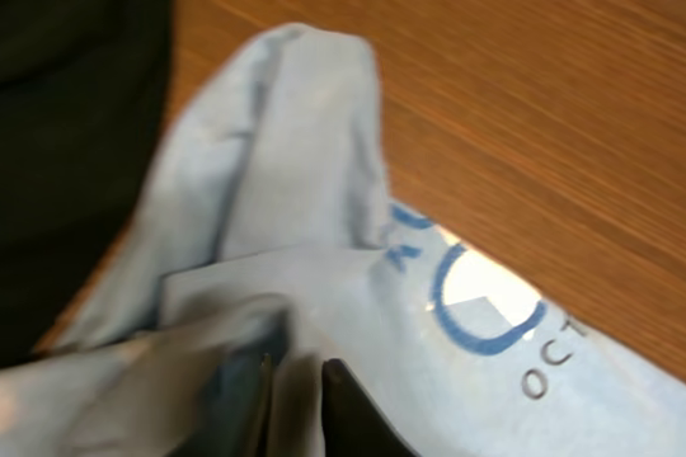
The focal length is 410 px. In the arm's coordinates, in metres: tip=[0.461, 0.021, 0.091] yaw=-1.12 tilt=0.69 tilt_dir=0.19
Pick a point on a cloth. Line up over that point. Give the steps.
Cloth: pixel (494, 380)
Going straight down, the gripper lands at: (257, 348)
Gap right in the image: about 0.119 m
Gap up in the image: about -0.016 m
Image right, in the arm's axes = (cos(yaw), sin(yaw)) = (cos(-1.12), sin(-1.12)) = (0.436, -0.900)
Image up, in the arm's axes = (-sin(yaw), cos(yaw)) = (0.900, 0.436)
Move = gap right * image right + gap up * image up = 0.119 * (0.436, -0.900) + (-0.016) * (0.900, 0.436) = (0.037, -0.114) m
New position = tip + move = (0.461, 0.021) + (0.037, -0.114) = (0.498, -0.093) m
Length of the move = sqrt(0.037^2 + (-0.114)^2) = 0.120 m
Lined up before moving (within 0.02 m)? 0.120 >= 0.02, so no
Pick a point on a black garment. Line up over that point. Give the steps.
Black garment: pixel (28, 76)
Going straight down, the gripper lands at: (257, 348)
Gap right in the image: about -0.104 m
Gap up in the image: about 0.115 m
Image right, in the arm's axes = (cos(yaw), sin(yaw)) = (cos(-1.12), sin(-1.12)) = (0.436, -0.900)
Image up, in the arm's axes = (-sin(yaw), cos(yaw)) = (0.900, 0.436)
Move = gap right * image right + gap up * image up = -0.104 * (0.436, -0.900) + 0.115 * (0.900, 0.436) = (0.058, 0.144) m
New position = tip + move = (0.461, 0.021) + (0.058, 0.144) = (0.519, 0.165) m
Length of the move = sqrt(0.058^2 + 0.144^2) = 0.155 m
Lined up before moving (within 0.02 m)? 0.155 >= 0.02, so no
